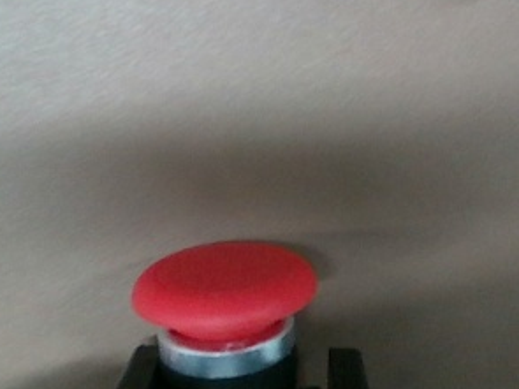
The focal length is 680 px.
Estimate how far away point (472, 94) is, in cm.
16.7
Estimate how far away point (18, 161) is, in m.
0.155
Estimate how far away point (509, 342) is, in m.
0.173
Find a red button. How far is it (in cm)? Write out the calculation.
Location: (222, 293)
Opposite edges: (132, 297), (315, 288)
Size in pixels = sqrt((315 - 132)**2 + (297 - 288)**2) = 183 px
Actual size ~ 3.7 cm
Depth = focal length * actual size / size in pixels = 680 * 3.7 / 183 = 13.7 cm
